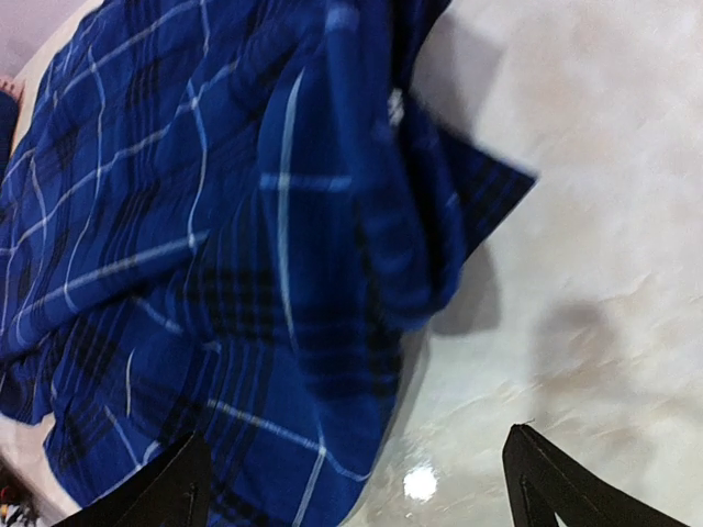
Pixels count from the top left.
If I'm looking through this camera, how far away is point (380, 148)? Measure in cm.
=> 11.2 centimeters
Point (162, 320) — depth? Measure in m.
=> 0.195 meters
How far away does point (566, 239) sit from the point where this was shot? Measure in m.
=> 0.144 meters
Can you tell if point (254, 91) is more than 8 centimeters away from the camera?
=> yes
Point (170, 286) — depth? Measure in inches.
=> 7.4 inches
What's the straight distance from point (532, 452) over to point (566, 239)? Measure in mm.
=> 100 millimeters
